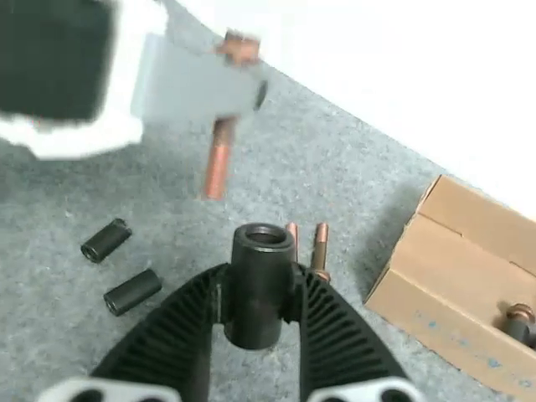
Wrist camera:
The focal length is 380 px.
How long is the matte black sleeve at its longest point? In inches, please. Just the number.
1.6
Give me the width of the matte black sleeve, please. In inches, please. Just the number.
0.8
